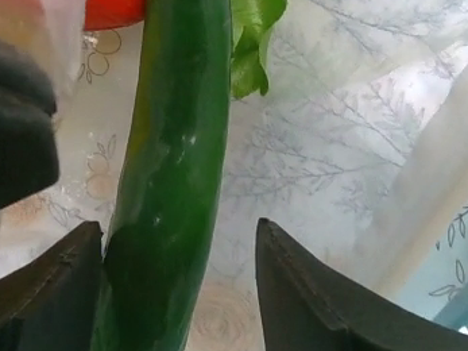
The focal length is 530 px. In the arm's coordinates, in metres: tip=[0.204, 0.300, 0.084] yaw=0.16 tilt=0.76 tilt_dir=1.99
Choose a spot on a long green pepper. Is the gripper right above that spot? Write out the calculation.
Long green pepper: pixel (162, 227)
Where the gripper would land: (177, 234)
Offset right in the picture ≈ 0.000 m
Offset up in the picture ≈ 0.005 m
Picture right, in the arm's axes = (cos(yaw), sin(yaw)) = (cos(0.16), sin(0.16)) = (0.987, 0.159)
Picture up, in the arm's axes = (-sin(yaw), cos(yaw)) = (-0.159, 0.987)
Move = offset right * picture right + offset up * picture up = 0.000 * (0.987, 0.159) + 0.005 * (-0.159, 0.987) = (-0.001, 0.005) m
Goal = tip + move = (0.204, 0.300) + (-0.001, 0.005) = (0.203, 0.305) m
Distance to move = sqrt((-0.001)^2 + 0.005^2) = 0.005 m
Lined up (within 0.02 m)? 0.005 < 0.02, so yes
